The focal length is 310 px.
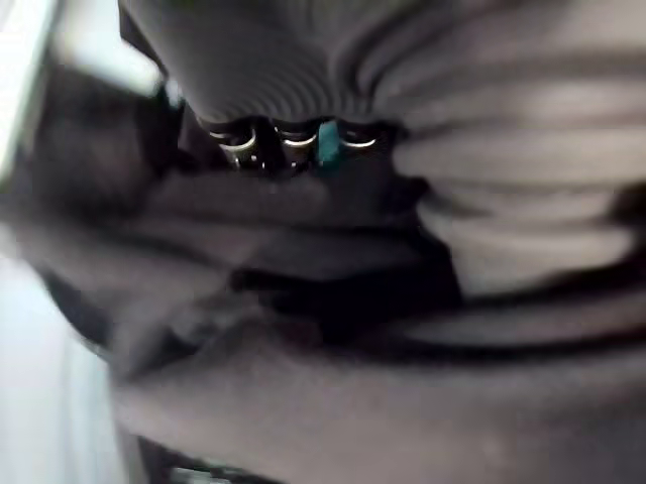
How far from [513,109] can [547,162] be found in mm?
10

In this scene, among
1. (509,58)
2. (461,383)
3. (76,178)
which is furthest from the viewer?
(76,178)

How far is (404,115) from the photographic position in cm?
6.0

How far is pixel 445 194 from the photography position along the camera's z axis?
0.214ft

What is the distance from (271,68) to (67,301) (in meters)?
0.104

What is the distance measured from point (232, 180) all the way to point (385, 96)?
6.1 centimetres

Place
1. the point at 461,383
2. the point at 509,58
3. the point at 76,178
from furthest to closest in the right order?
1. the point at 76,178
2. the point at 461,383
3. the point at 509,58

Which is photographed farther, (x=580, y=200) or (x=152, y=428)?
(x=152, y=428)

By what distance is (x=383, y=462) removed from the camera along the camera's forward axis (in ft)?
0.222

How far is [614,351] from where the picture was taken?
0.060 meters

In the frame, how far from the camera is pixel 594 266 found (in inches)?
2.38

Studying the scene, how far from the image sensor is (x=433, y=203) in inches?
2.74

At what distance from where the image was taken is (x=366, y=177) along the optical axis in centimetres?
11.1

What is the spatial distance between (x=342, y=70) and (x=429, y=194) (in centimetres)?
3.1

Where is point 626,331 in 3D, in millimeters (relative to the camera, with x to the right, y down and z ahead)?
(57, 13, 60)

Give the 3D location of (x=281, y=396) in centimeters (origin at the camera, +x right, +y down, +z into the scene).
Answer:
(-1.2, 3.3, 7.6)

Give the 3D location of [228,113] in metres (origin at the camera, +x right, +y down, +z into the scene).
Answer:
(-0.025, -0.036, 0.076)

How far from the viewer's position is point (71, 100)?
0.129 m

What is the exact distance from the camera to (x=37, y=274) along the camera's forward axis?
0.104 meters

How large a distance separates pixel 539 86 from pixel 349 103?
0.113ft

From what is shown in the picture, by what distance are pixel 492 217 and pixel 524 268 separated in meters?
0.013

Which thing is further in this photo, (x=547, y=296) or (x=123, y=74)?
(x=123, y=74)

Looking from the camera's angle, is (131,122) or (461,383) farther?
(131,122)
